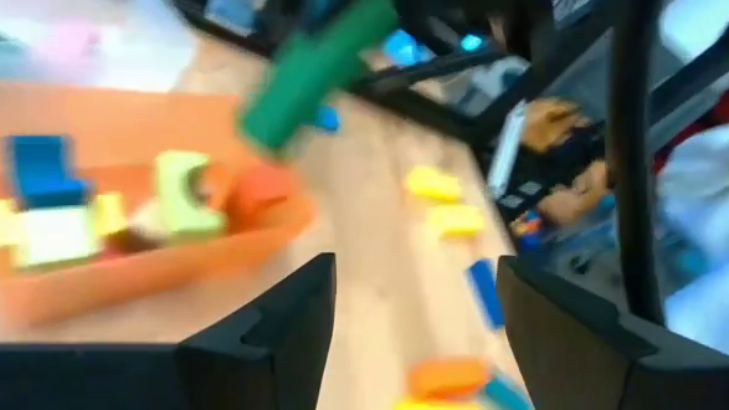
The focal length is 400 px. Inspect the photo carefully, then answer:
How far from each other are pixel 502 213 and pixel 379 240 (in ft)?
0.896

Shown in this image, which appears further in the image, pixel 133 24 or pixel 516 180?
pixel 516 180

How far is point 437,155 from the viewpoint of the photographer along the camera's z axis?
611 mm

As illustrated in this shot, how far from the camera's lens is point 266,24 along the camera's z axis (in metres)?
0.499

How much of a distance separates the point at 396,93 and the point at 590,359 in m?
0.591

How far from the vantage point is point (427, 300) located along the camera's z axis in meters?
0.403

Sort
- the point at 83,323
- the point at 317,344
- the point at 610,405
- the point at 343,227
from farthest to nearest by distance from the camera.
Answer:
the point at 343,227
the point at 83,323
the point at 317,344
the point at 610,405

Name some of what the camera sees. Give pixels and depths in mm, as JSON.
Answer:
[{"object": "tray", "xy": [155, 256], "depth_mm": 226}]

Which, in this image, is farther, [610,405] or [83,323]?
[83,323]

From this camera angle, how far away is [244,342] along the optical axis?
6.0 cm

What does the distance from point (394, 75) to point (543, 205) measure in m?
0.940

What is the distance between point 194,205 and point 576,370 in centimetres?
23.3

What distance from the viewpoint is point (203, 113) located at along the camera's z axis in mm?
309

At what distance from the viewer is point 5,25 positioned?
1.089ft

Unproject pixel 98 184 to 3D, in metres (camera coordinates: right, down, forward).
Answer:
(-0.192, -0.015, 0.291)

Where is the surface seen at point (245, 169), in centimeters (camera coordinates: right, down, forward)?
(-8.7, -2.6, 29.5)

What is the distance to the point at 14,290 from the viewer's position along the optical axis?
191mm

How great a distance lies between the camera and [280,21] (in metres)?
0.493
